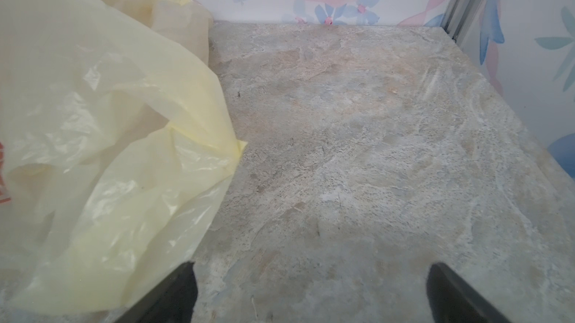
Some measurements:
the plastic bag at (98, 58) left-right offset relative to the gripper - left 11 cm
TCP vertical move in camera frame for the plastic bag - up
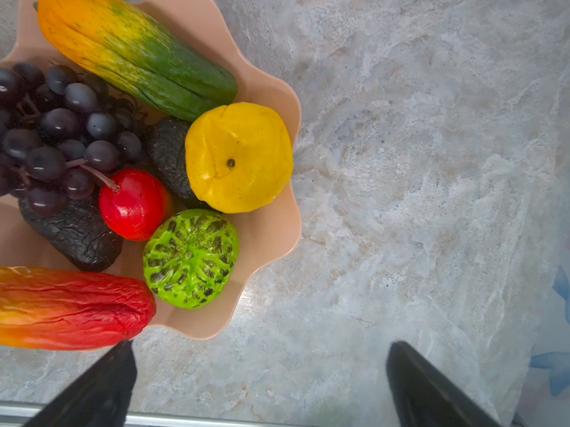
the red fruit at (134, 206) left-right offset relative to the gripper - left 9 cm
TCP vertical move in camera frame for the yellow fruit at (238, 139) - up
